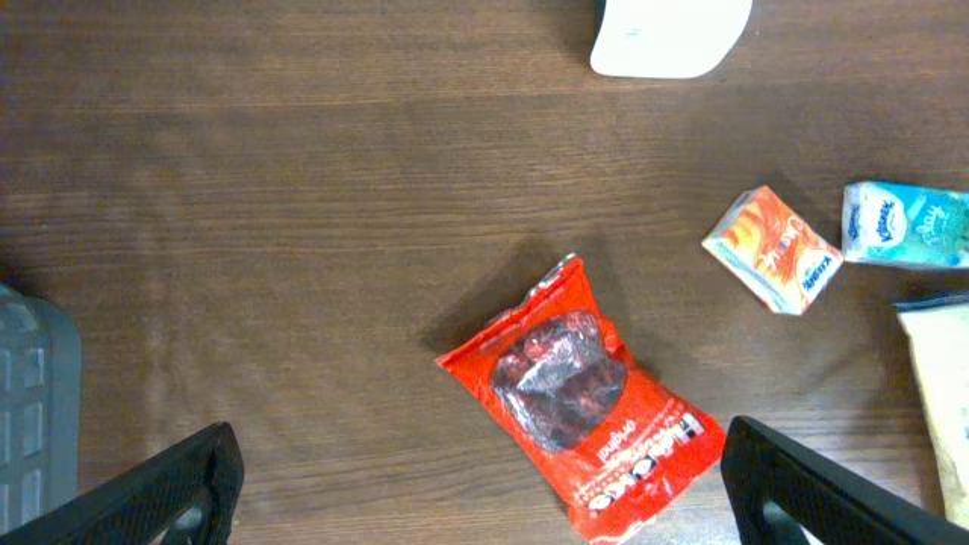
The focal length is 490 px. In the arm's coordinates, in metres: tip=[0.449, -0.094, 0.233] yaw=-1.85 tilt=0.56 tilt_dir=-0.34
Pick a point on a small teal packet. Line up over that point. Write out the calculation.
Small teal packet: pixel (903, 220)
Where the gripper would land: (470, 361)
Gap right in the picture ≈ 0.292 m
Gap up in the picture ≈ 0.097 m
Picture right, in the arm's axes = (cos(yaw), sin(yaw)) = (cos(-1.85), sin(-1.85)) = (-0.276, -0.961)
Picture up, in the arm's axes = (-sin(yaw), cos(yaw)) = (0.961, -0.276)
Move = gap right * picture right + gap up * picture up = 0.292 * (-0.276, -0.961) + 0.097 * (0.961, -0.276) = (0.013, -0.307) m
Goal = tip + move = (0.449, -0.094) + (0.013, -0.307) = (0.462, -0.401) m
Distance to move = sqrt(0.013^2 + (-0.307)^2) = 0.307 m
Already lined up (within 0.02 m)? 0.307 >= 0.02, so no
